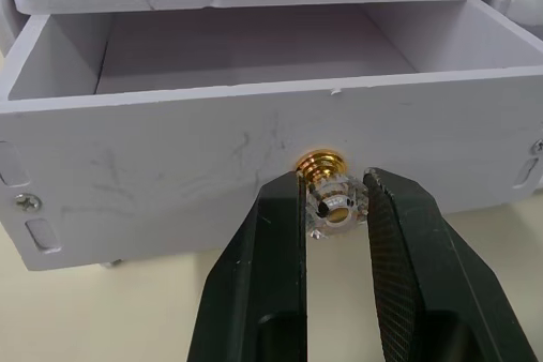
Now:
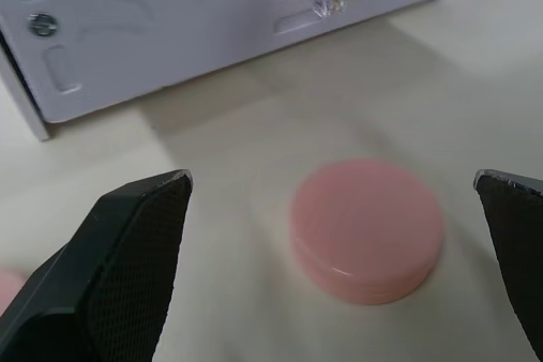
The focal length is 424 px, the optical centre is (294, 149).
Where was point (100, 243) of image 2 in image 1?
on the gripper
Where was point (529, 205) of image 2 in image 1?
on the gripper
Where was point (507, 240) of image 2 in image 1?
on the gripper
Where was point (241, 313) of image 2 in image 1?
out of view
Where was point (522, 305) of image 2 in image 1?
on the gripper
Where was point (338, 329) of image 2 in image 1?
out of view
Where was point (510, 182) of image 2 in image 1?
on the gripper
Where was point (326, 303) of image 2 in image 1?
out of view
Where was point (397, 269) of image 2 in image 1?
out of view
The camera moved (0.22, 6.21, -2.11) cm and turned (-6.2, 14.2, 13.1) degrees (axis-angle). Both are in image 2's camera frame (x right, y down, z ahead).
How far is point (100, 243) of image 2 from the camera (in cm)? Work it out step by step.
Same point in image 1: it moves with the camera, so can't triangulate
Depth: about 6.3 cm
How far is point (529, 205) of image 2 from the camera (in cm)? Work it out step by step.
Same point in image 1: it moves with the camera, so can't triangulate
Depth: about 7.9 cm
